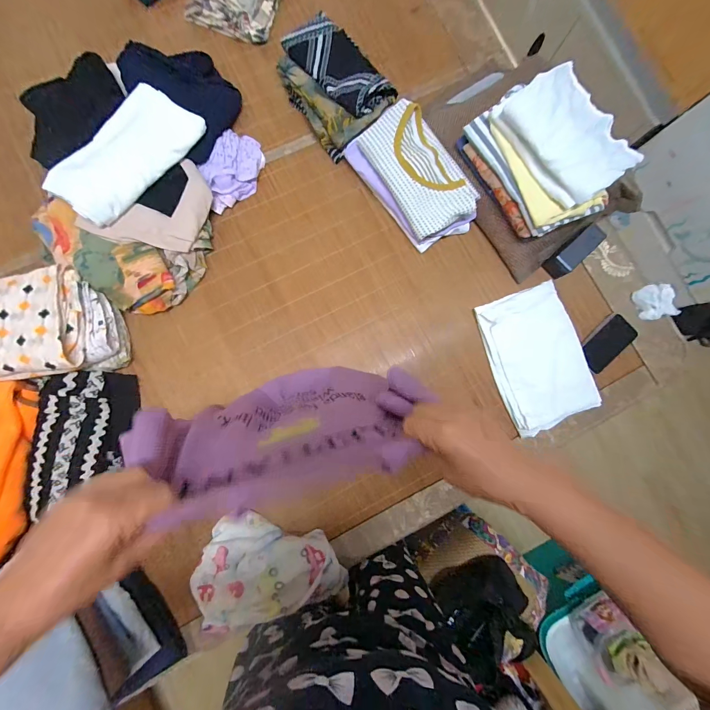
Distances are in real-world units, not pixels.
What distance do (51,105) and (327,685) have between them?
1.117 metres

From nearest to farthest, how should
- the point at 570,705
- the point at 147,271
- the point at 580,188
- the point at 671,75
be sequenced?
the point at 580,188, the point at 147,271, the point at 570,705, the point at 671,75

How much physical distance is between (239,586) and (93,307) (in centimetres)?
59.8

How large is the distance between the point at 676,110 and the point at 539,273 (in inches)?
29.21

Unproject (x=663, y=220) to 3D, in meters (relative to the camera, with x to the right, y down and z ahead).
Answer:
(0.950, -0.415, 0.936)

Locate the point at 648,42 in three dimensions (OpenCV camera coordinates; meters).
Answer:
(0.858, -0.914, 0.889)

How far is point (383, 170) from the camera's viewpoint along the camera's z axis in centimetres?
66.5

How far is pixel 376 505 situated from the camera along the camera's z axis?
0.665 meters

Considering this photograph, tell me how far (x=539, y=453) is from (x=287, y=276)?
0.698 meters

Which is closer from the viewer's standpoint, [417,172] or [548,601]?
[417,172]

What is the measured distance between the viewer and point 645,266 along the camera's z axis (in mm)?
1050

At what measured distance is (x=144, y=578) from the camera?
0.601 meters

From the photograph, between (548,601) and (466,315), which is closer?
(466,315)

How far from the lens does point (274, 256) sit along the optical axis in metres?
0.697

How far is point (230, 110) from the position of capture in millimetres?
708

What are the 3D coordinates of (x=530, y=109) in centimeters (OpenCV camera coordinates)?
(32.0, -44.9, 55.6)

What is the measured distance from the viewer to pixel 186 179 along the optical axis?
2.082 feet

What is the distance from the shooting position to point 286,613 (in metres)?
0.556

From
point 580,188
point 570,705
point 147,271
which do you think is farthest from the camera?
point 570,705

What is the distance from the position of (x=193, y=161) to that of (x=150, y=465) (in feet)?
2.047

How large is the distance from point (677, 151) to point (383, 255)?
0.891 m

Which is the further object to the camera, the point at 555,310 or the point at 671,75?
the point at 671,75

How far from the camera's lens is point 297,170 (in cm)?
71.5
